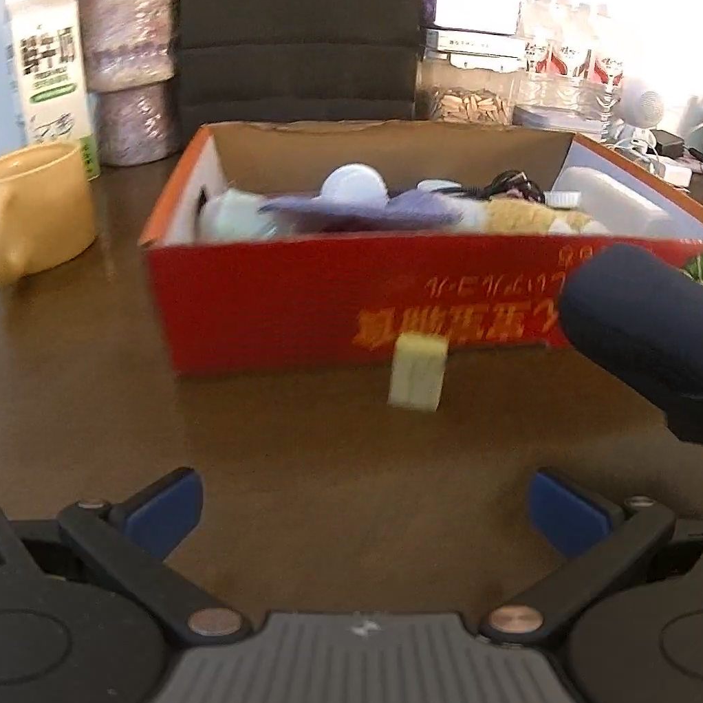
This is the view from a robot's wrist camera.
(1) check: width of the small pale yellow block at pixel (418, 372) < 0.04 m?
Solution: Yes
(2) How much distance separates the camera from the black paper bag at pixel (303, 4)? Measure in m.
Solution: 0.449 m
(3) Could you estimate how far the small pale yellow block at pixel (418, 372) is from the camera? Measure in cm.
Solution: 21.7 cm
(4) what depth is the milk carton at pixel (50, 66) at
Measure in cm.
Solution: 38.7 cm
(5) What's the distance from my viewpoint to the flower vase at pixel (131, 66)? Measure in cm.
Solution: 44.4 cm
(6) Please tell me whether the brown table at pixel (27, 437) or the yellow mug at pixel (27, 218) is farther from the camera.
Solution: The yellow mug
